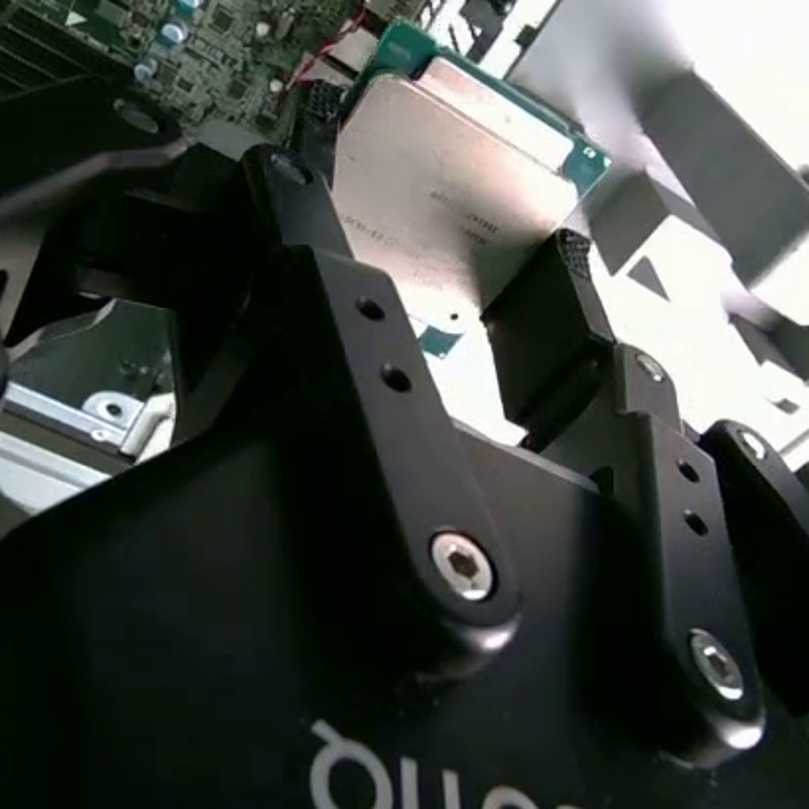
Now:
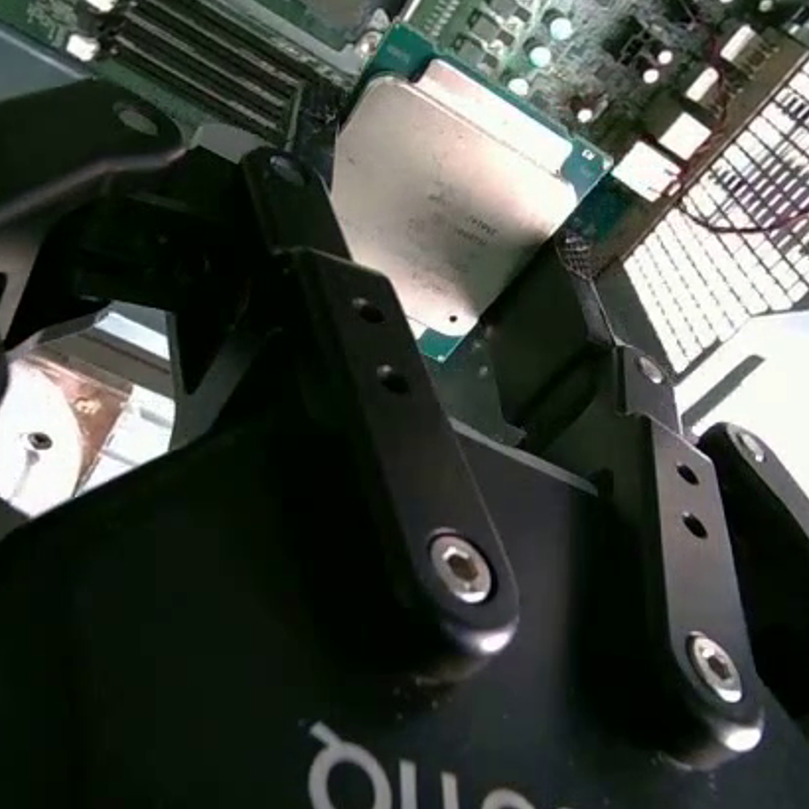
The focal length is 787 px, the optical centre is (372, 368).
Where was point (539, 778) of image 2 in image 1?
on the gripper
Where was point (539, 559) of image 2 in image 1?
on the gripper
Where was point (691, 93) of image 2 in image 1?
[366, 2]
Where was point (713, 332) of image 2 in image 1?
hidden
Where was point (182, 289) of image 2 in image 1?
on the gripper
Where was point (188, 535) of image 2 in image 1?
on the gripper
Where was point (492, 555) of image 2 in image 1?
on the gripper
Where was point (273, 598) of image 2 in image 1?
on the gripper
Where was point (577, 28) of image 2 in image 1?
out of view
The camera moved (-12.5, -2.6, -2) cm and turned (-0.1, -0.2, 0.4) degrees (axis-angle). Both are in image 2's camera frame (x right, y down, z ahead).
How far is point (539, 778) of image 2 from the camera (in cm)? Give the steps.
In image 1: it moves with the camera, so can't triangulate
Estimated depth ≈ 6.6 cm
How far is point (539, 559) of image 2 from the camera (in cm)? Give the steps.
In image 1: it moves with the camera, so can't triangulate
Estimated depth ≈ 8.6 cm
